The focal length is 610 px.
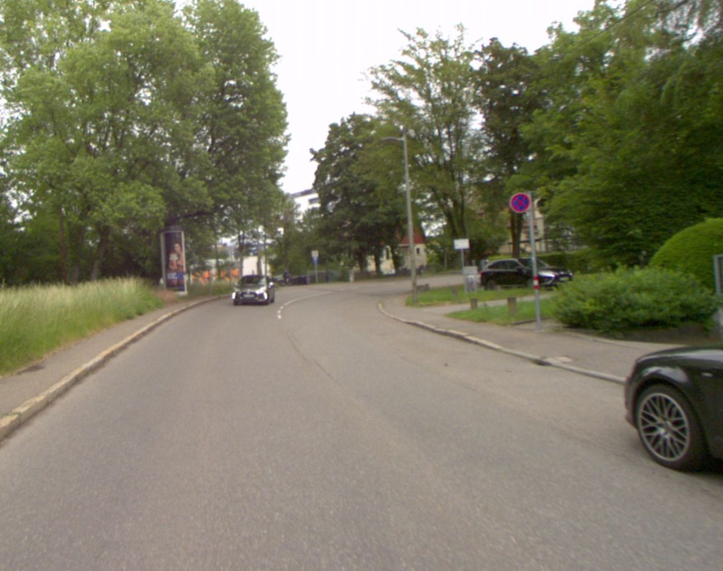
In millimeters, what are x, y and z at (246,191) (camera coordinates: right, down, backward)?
(-6915, -5472, -35000)

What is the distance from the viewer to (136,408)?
723 centimetres

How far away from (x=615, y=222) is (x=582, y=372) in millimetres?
8858

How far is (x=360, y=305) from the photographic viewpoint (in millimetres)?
28532

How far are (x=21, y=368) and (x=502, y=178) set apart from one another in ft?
108

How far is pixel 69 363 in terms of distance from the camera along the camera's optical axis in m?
10.2

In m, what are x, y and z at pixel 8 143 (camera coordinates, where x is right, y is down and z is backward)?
(-20.31, -8.27, -31.12)

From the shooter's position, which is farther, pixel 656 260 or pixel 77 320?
pixel 656 260

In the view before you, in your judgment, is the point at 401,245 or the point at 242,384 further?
the point at 401,245

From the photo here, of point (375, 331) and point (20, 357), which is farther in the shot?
point (375, 331)

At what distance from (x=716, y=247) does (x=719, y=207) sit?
447 centimetres

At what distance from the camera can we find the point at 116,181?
2723 cm

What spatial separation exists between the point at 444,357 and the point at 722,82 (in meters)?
10.9

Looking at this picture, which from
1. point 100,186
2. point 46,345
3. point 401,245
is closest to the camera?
point 46,345

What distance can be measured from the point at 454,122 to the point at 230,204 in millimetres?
14513

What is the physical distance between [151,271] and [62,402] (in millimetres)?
30902

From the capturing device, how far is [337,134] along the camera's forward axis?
62.8 metres

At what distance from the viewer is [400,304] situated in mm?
27706

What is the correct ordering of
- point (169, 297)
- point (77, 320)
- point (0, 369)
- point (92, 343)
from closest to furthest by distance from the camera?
point (0, 369) → point (92, 343) → point (77, 320) → point (169, 297)

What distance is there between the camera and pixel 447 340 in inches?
561

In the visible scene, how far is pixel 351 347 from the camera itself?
12841 mm

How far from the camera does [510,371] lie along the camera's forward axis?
33.3ft

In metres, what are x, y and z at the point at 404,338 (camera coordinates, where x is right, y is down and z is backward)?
(0.79, 1.21, -14.65)
